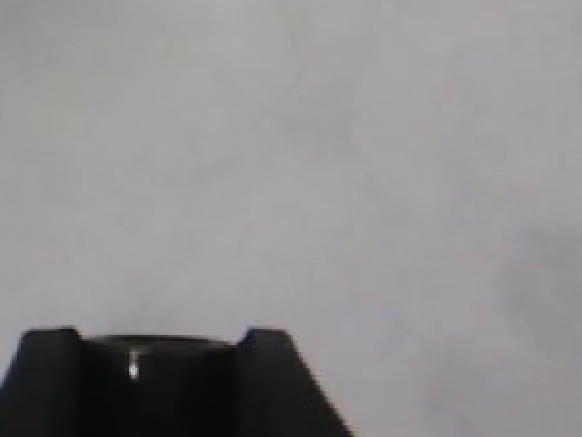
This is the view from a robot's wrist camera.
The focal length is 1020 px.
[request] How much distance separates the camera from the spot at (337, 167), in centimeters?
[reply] Somewhere near 30.0 cm.
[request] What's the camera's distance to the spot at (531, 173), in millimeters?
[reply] The depth is 299 mm.
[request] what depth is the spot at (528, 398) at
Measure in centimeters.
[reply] 29.2 cm.
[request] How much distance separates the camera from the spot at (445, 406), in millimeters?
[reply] Looks like 292 mm.
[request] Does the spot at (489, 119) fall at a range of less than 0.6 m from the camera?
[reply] Yes.
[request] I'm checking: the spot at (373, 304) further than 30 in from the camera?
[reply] No.
